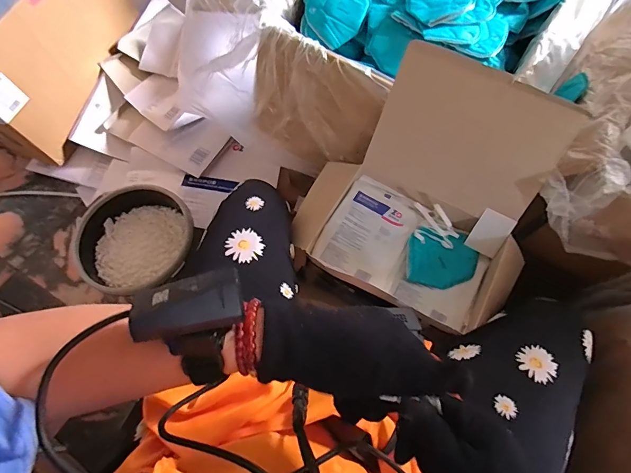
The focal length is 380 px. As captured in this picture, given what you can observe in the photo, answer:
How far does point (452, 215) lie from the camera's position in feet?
2.03

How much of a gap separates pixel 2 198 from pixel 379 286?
1.14 meters

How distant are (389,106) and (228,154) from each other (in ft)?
2.00

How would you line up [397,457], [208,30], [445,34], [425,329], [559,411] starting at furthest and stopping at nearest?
[208,30]
[445,34]
[425,329]
[559,411]
[397,457]

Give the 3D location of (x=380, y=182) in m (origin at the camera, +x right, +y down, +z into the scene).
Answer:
(0.113, -0.093, 0.661)

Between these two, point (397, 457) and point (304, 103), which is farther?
point (304, 103)

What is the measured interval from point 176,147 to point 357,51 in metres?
0.60

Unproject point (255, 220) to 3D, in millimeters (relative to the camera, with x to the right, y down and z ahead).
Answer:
(-83, -22, 529)

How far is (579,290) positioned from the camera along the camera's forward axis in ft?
1.86

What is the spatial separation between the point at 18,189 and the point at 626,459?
1.44 metres

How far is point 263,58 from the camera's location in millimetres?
651

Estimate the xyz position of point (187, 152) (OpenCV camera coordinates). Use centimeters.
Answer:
(-34.8, -22.8, 104.1)

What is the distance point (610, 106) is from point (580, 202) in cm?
16.9

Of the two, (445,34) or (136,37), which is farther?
(136,37)

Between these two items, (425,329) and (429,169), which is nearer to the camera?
(425,329)

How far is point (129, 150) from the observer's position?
109.1 centimetres

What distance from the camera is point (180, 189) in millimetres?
1019

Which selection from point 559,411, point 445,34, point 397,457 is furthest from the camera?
point 445,34

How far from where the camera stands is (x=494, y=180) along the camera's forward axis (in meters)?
0.57

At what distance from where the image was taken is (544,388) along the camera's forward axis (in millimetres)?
425

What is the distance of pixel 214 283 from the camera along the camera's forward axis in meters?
0.25

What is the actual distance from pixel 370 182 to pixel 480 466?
1.616 ft

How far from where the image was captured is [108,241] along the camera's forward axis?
0.86 meters
